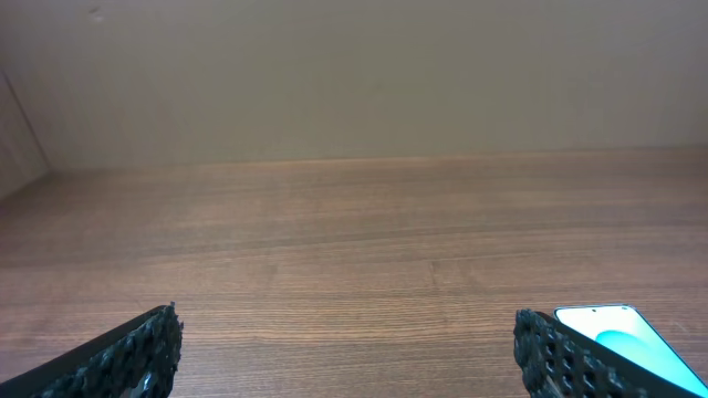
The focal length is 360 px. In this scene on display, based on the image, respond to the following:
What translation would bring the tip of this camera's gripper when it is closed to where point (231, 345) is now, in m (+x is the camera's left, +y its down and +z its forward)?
(0.101, 0.087, 0.202)

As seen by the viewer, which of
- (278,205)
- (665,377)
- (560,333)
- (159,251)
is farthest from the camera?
(278,205)

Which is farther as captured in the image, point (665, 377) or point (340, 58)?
point (340, 58)

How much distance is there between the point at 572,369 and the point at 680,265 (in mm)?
401

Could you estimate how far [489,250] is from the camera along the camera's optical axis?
0.391 meters

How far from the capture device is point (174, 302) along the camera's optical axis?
13.46 inches

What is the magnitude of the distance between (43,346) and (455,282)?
369 millimetres

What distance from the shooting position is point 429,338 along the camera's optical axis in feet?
0.965

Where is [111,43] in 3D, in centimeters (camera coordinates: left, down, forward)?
(36.5, -23.5, 53.2)

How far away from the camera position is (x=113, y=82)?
1.837ft

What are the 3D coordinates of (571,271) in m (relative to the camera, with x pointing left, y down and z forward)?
(-0.218, 0.071, 0.357)

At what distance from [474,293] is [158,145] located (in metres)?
0.557

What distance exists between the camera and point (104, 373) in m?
0.068

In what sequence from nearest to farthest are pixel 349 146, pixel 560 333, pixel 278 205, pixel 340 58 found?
pixel 560 333, pixel 278 205, pixel 340 58, pixel 349 146

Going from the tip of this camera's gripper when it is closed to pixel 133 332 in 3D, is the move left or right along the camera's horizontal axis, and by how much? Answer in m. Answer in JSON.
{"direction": "left", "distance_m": 0.047}

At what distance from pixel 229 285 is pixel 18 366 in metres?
0.170

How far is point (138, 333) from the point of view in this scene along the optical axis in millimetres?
78

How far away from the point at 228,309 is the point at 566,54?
58.3cm

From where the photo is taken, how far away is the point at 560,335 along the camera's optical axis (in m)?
0.080

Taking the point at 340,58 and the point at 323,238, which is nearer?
the point at 323,238

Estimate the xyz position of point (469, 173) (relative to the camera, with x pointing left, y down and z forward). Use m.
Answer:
(-0.180, -0.043, 0.561)

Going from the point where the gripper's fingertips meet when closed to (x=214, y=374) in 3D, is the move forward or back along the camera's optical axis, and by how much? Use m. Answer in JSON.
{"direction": "forward", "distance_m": 0.179}

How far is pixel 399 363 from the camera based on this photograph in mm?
276

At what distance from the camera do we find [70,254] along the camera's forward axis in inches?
16.40

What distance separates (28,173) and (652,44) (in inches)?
40.09

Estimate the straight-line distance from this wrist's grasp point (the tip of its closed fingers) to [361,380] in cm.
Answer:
19.7

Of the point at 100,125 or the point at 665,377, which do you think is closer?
the point at 665,377
